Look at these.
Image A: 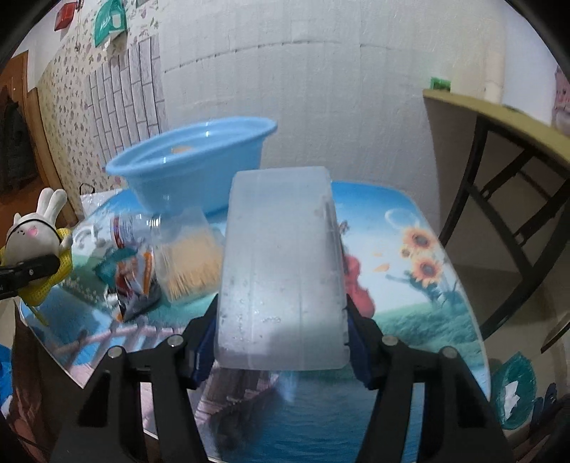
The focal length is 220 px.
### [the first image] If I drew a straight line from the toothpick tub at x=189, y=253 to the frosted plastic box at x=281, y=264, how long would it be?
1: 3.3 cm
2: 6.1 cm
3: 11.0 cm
3: 11.0 cm

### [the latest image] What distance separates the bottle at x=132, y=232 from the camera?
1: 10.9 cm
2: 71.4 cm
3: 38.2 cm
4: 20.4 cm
4: 20.4 cm

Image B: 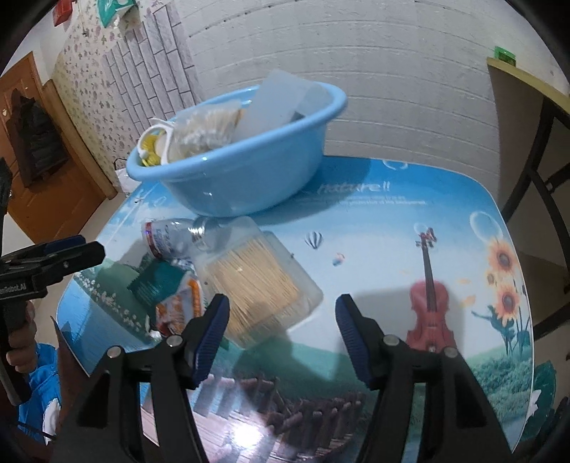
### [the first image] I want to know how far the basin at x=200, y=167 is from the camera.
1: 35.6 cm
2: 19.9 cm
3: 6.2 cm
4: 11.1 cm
2: 19.9 cm

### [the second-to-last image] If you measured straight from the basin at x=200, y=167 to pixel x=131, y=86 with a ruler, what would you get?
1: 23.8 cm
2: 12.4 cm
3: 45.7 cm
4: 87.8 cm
4: 87.8 cm

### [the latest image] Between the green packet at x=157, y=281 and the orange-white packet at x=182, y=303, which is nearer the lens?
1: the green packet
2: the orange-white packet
2: the orange-white packet

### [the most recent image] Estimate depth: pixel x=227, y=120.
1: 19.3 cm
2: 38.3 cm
1: 19.3 cm

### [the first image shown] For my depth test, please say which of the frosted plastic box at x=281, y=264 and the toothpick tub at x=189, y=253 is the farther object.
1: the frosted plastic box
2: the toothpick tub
2: the toothpick tub

